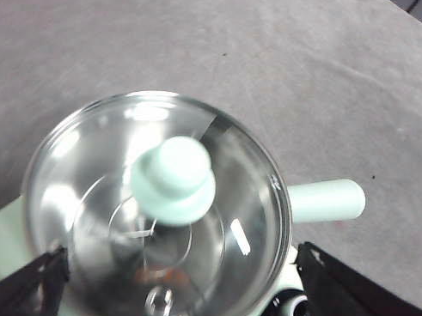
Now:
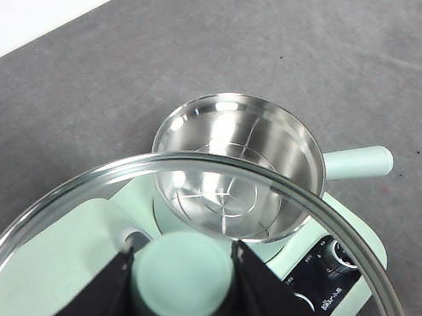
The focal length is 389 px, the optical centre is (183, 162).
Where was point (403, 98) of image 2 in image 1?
[357, 113]
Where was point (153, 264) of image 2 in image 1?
moved
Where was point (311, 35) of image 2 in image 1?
[259, 32]
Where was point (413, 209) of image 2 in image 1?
[370, 248]
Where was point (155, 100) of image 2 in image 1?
[63, 95]
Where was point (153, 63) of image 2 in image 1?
[64, 45]
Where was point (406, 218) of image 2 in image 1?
[362, 258]
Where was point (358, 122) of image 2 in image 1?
[310, 138]
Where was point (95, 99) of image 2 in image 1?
out of view
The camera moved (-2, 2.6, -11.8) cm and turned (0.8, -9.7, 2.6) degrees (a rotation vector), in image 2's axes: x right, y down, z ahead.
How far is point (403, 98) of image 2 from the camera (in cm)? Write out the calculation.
In image 1: (357, 113)
Lens distortion: small
Without the rotation = (357, 113) rotated by (-0.8, 9.7, -2.6) degrees = (440, 104)
Parallax in x = 440 - 403 = 37 px
Pixels from centre = 440 - 183 = 257 px
Depth = (focal length · move right - pixels from centre · move ahead) / parallax = (389 · (-2) - 257 · (-11.8)) / 37 = (-778 - (-3032.6)) / 37 = 2254.6 / 37 = 60.9 cm
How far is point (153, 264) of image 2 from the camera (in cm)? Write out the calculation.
In image 1: it moved, so can't triangulate
Depth by eye ≈ 11.1 cm
